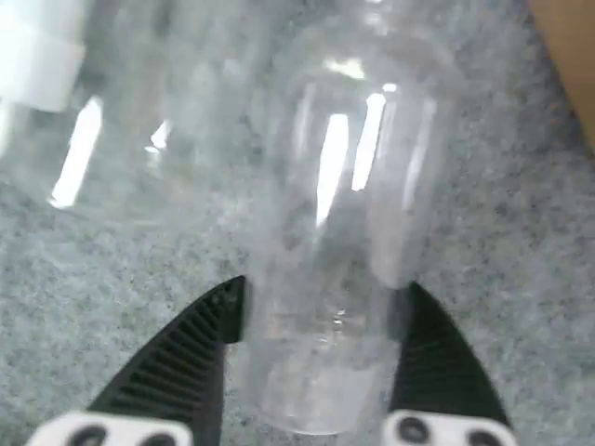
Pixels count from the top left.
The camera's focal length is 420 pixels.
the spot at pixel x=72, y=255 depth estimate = 133 mm.
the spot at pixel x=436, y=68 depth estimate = 113 mm.
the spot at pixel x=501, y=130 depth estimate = 120 mm.
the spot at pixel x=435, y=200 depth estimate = 125 mm.
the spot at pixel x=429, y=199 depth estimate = 124 mm.
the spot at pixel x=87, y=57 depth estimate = 113 mm.
